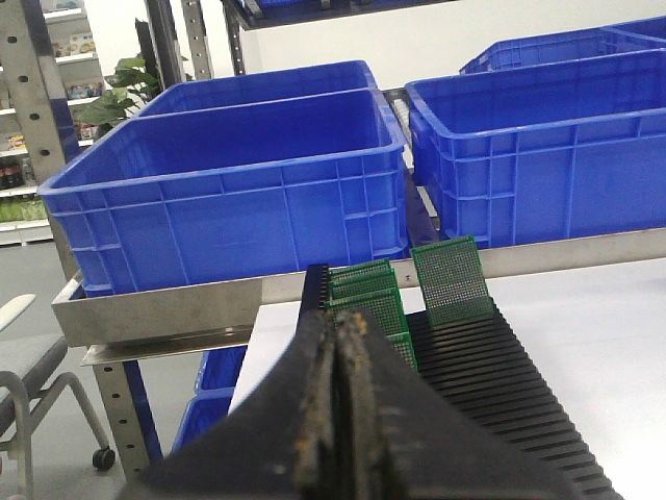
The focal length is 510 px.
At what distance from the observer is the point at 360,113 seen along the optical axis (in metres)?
0.845

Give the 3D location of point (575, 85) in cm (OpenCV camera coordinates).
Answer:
(39.4, -22.9, 83.8)

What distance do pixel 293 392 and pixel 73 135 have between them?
2.869 feet

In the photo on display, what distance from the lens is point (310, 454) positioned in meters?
0.062

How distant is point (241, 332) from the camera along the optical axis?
26.15 inches

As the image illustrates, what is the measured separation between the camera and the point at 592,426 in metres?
0.371

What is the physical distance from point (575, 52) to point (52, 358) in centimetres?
187.5

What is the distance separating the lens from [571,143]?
56.7 cm

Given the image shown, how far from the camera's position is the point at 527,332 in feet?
1.634

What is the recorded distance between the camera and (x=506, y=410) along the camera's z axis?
351 mm

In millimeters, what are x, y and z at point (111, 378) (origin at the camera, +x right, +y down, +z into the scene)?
(-348, 238, 806)

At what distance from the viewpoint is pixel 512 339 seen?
42.8 cm

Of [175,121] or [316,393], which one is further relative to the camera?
[175,121]

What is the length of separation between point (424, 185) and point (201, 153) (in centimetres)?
38.0

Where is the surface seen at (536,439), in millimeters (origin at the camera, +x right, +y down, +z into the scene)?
(127, 132, 322)

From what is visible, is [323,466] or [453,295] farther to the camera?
[453,295]

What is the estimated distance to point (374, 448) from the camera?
71 millimetres

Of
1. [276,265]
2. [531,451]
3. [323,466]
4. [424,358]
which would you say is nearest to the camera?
[323,466]

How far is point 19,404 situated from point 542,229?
117.6 cm

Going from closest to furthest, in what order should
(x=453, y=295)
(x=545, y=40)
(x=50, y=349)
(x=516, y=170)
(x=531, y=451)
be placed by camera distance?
(x=531, y=451) < (x=453, y=295) < (x=516, y=170) < (x=50, y=349) < (x=545, y=40)

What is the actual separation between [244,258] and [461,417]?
0.569 metres

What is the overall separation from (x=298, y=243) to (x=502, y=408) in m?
0.325

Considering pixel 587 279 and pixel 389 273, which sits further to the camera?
pixel 587 279
